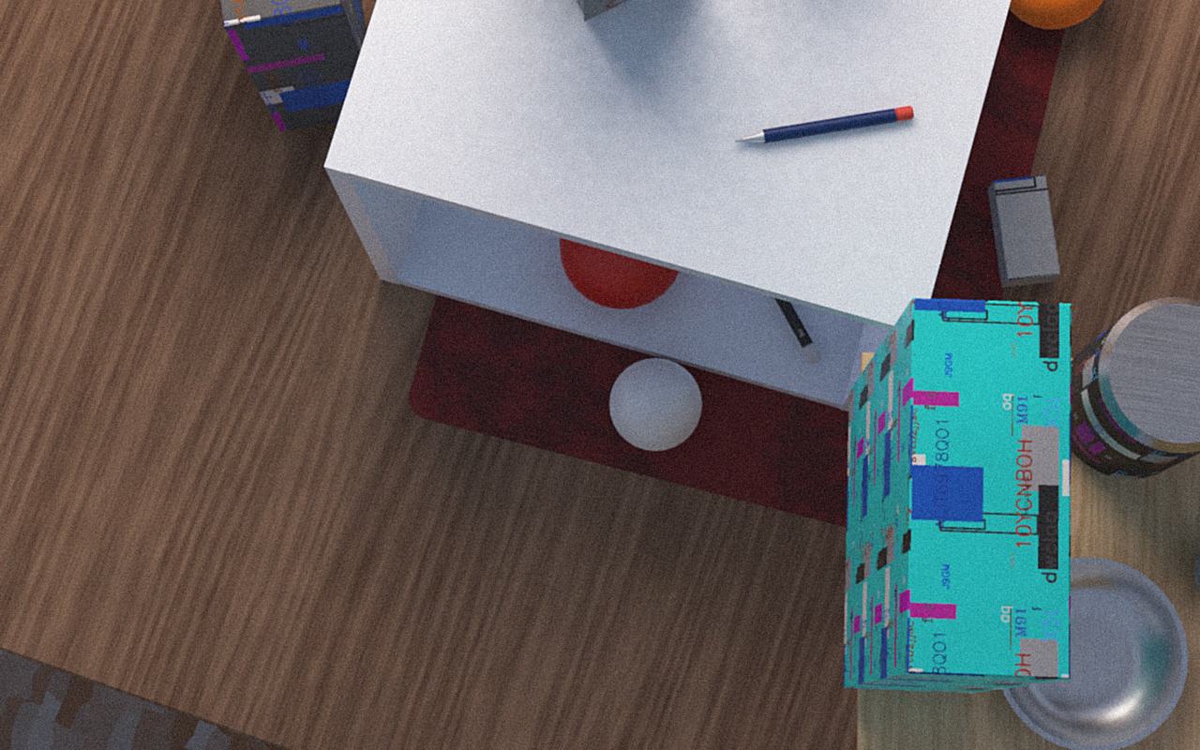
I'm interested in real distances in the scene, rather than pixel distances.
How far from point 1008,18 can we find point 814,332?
0.251m

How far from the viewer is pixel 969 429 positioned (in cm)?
88.4

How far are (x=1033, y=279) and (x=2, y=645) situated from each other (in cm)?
69.5

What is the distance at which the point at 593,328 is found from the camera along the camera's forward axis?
1.404 meters

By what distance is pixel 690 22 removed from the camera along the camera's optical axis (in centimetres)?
115.8

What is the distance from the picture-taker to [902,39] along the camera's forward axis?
115.6cm

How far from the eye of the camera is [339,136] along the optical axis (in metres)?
1.148

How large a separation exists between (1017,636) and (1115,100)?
661 mm

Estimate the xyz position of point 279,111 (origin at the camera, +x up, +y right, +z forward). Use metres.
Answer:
(0.168, -0.204, 1.397)

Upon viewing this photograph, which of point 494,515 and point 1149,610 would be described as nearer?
point 1149,610

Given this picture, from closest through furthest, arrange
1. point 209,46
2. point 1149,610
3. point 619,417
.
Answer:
1. point 1149,610
2. point 619,417
3. point 209,46

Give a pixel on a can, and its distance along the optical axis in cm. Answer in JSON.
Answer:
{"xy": [1139, 391], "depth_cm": 102.1}

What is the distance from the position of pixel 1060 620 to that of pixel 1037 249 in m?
0.566

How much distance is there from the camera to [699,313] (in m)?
1.405

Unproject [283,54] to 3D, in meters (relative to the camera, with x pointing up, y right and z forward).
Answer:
(0.188, -0.186, 1.293)

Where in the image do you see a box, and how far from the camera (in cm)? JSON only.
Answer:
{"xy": [1024, 231], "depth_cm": 140.2}

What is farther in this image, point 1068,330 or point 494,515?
point 494,515

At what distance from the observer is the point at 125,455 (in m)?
1.406

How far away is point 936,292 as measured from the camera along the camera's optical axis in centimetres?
142.0
